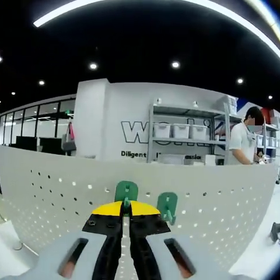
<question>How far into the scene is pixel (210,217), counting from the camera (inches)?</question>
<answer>5.3 inches.</answer>
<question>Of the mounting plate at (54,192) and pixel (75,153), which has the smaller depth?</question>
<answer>The mounting plate at (54,192).</answer>
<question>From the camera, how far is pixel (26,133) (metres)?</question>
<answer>3.216 metres.</answer>
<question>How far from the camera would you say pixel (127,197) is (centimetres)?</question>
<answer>12.2 centimetres.</answer>
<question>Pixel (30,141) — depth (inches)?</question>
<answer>74.9 inches.</answer>
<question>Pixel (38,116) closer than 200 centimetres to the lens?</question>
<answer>No.</answer>
